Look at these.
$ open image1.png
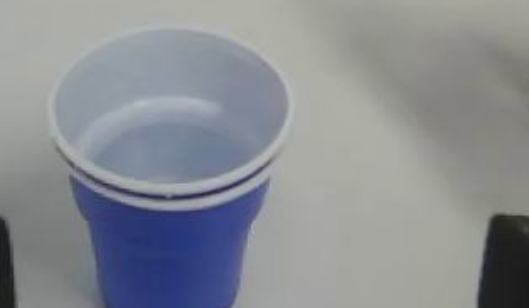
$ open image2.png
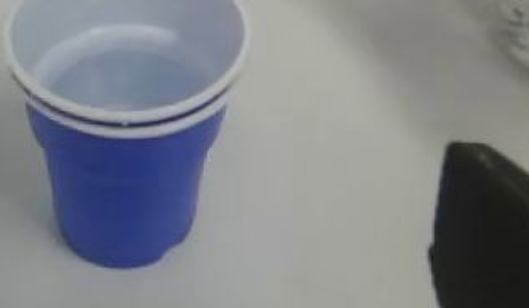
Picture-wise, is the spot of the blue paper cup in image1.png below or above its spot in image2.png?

below

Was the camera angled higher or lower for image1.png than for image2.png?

higher

